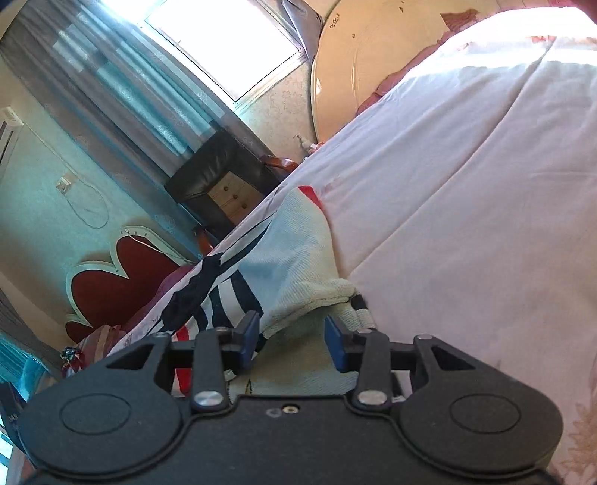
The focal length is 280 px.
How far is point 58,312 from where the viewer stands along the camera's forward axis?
1.727 m

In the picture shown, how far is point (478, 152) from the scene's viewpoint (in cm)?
18.9

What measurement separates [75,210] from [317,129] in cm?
167.0

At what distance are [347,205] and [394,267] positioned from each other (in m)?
0.111

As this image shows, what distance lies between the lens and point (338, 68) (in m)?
1.330

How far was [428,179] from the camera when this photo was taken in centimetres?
21.8

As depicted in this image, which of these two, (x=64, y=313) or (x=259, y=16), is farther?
(x=64, y=313)

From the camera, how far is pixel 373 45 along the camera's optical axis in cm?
126.0

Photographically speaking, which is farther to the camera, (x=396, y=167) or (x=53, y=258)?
(x=53, y=258)

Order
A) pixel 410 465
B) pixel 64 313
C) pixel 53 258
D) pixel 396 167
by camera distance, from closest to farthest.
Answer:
pixel 410 465 < pixel 396 167 < pixel 53 258 < pixel 64 313

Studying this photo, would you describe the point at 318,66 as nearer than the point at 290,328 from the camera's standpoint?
No

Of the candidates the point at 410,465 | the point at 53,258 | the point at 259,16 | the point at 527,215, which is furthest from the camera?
the point at 53,258

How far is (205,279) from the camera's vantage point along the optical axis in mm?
399

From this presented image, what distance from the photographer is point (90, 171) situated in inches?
53.89

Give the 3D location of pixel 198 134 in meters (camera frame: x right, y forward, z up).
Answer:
(-0.506, 1.348, 0.646)

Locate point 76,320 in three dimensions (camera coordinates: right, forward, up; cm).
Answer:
(-175.9, 171.5, -53.8)

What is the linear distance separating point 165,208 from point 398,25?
1835 millimetres

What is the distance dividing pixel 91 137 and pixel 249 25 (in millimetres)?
1115

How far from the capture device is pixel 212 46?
120.8 centimetres

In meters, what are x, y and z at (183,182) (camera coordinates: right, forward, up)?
(-0.553, 1.306, 0.362)

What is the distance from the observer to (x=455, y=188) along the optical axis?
188mm

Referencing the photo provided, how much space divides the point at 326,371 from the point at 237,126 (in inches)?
56.21

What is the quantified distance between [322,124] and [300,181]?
128.9cm
